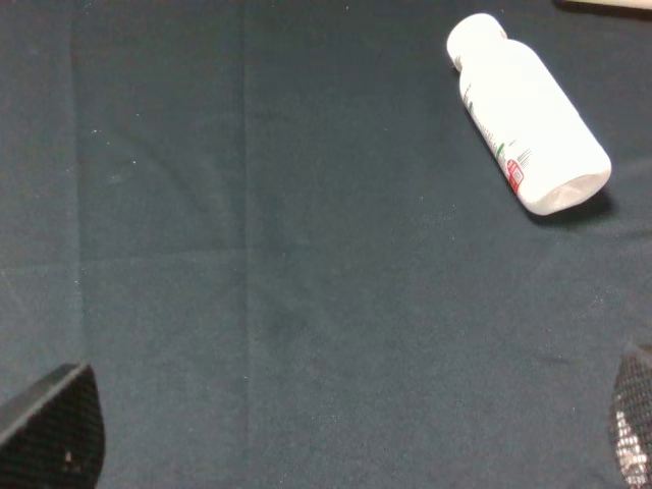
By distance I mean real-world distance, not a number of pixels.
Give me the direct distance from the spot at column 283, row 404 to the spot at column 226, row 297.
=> 7.5 centimetres
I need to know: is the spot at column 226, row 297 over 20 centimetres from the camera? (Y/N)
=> Y
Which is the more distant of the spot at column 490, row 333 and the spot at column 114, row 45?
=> the spot at column 114, row 45
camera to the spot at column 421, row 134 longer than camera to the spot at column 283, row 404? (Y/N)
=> Y
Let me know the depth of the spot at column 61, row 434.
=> 10.2 centimetres
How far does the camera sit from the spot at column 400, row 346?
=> 36.9 centimetres
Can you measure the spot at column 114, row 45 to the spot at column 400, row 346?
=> 32.2 centimetres
